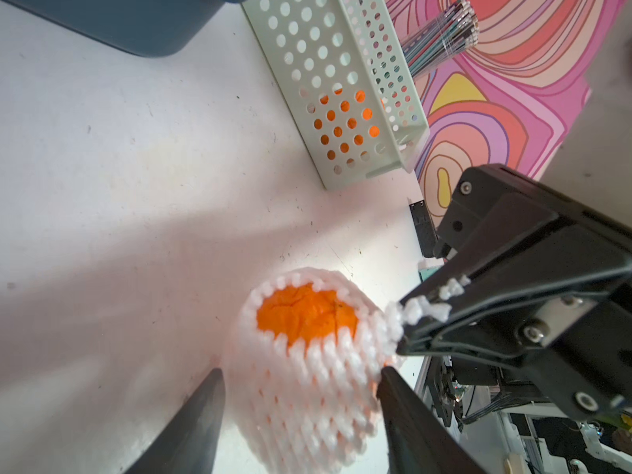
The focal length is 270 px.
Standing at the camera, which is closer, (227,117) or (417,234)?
(227,117)

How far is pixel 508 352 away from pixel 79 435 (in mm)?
170

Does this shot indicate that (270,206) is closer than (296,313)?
No

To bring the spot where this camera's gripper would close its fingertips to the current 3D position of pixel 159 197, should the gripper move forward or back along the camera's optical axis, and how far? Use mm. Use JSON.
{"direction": "forward", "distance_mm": 35}

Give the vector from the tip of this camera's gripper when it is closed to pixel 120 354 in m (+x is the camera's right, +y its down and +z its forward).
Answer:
(-0.075, -0.004, 0.009)

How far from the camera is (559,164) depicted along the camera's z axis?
12.9 cm

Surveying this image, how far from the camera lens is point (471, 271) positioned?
0.10 m

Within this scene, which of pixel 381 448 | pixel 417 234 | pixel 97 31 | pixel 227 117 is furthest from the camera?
pixel 417 234

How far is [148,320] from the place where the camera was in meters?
0.12

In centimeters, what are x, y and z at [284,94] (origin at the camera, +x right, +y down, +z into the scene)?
(-3.1, -12.7, 24.8)

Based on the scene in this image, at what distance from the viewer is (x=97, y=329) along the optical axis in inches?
3.93

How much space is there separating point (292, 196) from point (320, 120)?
74mm

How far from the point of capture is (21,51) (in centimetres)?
9.8

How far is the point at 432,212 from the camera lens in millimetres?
707

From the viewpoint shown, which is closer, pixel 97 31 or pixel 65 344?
pixel 65 344

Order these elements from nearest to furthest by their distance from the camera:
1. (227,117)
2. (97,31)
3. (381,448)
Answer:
1. (97,31)
2. (227,117)
3. (381,448)

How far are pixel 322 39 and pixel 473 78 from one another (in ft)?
1.84

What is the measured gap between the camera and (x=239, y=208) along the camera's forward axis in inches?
6.81

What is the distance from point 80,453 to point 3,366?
0.124 feet

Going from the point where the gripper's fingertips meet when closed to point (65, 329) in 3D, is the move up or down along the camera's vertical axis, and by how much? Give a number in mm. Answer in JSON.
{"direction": "up", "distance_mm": 17}

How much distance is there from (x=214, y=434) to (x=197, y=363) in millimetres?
52

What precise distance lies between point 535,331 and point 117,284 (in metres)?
0.18

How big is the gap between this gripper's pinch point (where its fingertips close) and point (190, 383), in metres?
0.06

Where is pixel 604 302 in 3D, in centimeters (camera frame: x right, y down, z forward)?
(11.3, 2.4, 11.0)

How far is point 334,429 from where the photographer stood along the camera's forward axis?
0.09 metres

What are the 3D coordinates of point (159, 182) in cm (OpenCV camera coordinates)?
(-8.1, -2.6, 13.2)

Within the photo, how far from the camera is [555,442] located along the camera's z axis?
1019 mm
